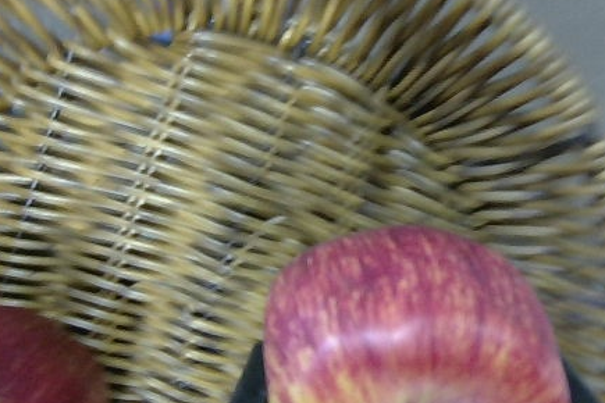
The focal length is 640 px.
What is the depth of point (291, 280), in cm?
13.0
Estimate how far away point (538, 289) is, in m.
0.194
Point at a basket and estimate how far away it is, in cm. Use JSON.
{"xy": [174, 77], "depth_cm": 19.2}
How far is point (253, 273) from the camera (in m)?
0.203
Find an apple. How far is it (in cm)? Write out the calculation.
Pixel: (417, 382)
Edge pixels: (264, 363), (561, 363)
Span in pixels = 561 - 264 = 297 px
Real span ≈ 5.5 cm
Distance from the camera = focal length * real span / span in pixels = 640 * 5.5 / 297 = 11.9 cm
